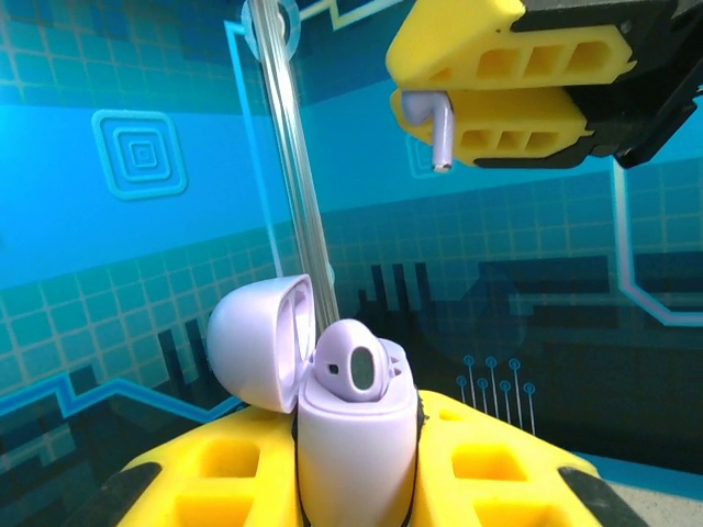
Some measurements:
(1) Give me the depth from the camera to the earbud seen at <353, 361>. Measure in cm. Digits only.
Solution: 6.8
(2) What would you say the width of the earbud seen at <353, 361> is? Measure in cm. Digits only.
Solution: 1.3
